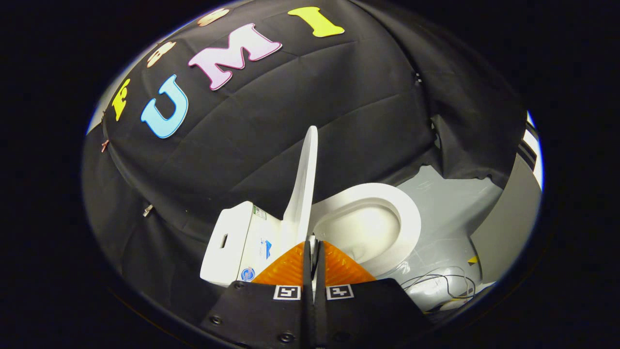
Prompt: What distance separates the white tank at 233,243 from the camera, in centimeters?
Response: 40.6cm.

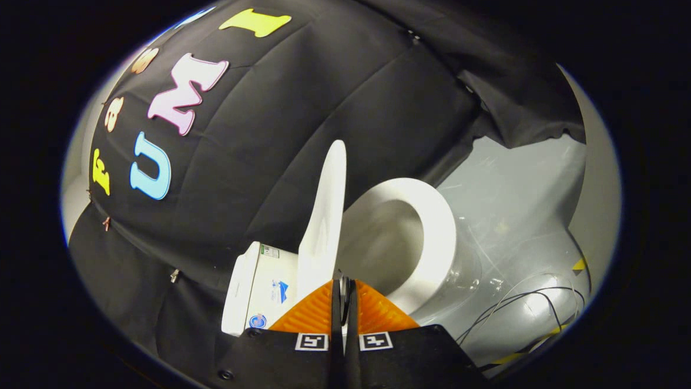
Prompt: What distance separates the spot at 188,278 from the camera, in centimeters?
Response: 79.6cm.

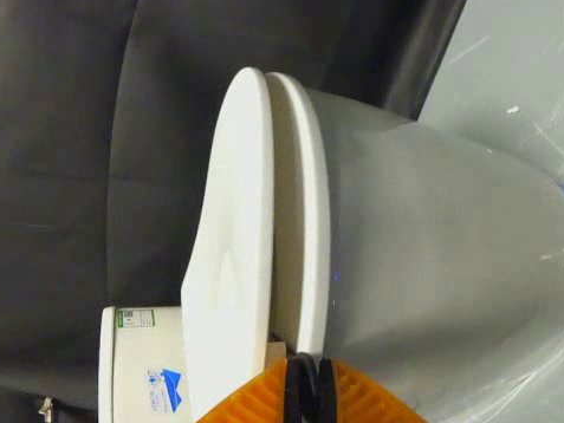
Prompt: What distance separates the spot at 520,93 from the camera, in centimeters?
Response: 48.9cm.

